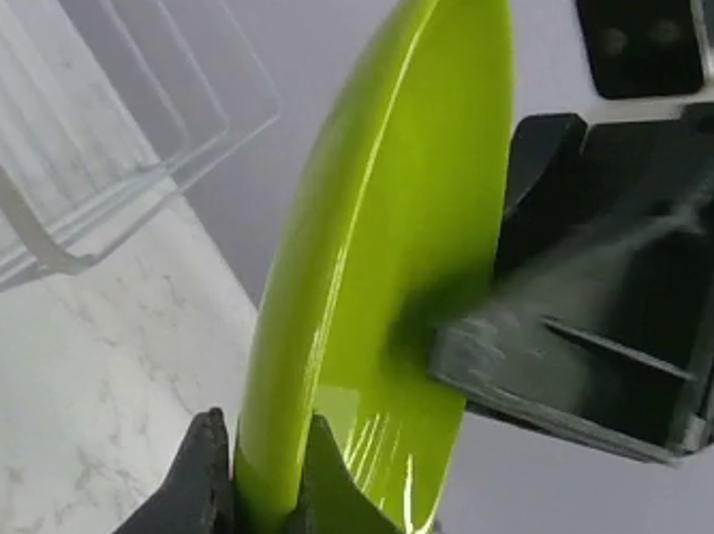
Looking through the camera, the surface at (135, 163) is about 595 mm away.
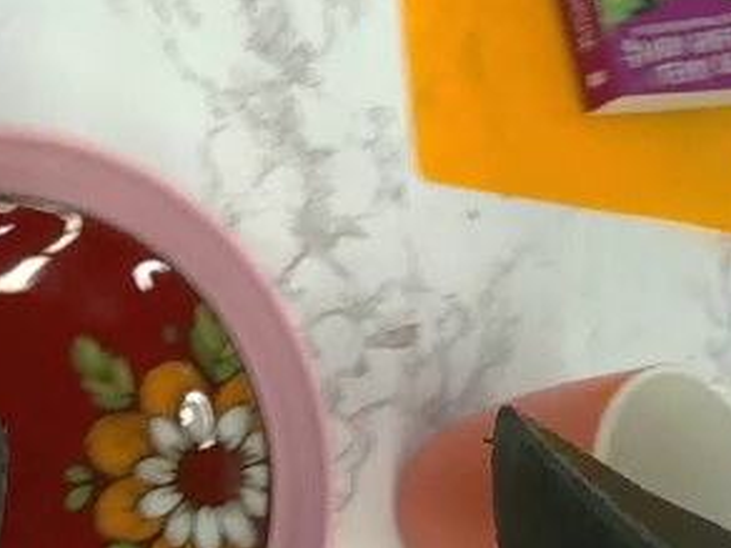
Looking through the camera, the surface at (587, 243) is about 458 mm away.
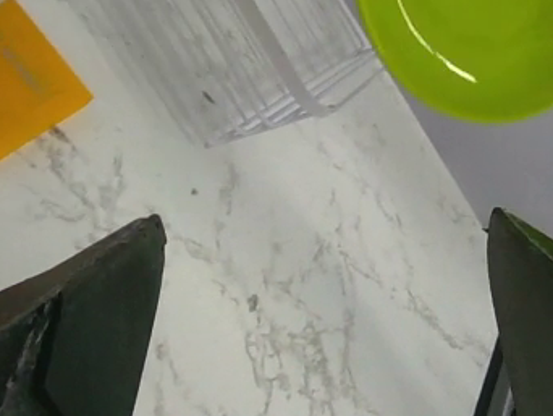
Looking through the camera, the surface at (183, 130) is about 437 mm away.
